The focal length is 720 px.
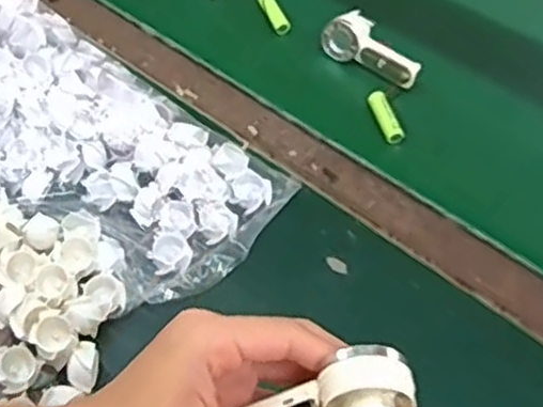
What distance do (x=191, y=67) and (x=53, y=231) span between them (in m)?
0.22

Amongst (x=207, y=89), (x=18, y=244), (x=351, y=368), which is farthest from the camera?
(x=207, y=89)

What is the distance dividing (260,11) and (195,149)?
211 millimetres

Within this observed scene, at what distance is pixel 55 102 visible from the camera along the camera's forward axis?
1.828ft

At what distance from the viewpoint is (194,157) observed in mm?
575

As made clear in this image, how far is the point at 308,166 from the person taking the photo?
0.61m

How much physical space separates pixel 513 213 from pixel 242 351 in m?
0.74

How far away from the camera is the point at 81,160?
0.55 meters

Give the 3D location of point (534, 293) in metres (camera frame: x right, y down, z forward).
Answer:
(0.185, 0.065, 0.571)

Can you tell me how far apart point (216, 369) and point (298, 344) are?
0.04m

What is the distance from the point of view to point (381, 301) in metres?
0.56

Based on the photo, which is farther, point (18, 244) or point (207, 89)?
point (207, 89)

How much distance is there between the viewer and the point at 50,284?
0.50 metres

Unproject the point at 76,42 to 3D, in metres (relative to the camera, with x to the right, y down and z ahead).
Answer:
(-0.172, -0.143, 0.617)

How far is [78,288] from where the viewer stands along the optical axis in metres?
0.50

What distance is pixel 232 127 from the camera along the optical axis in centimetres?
62.9

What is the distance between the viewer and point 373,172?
2.052ft

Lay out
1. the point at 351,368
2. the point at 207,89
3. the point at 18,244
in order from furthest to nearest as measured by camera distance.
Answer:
1. the point at 207,89
2. the point at 18,244
3. the point at 351,368

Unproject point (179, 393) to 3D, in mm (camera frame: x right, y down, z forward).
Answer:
(-41, 83, 317)

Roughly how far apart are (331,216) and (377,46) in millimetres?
189

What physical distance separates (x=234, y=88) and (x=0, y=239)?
25.9 centimetres
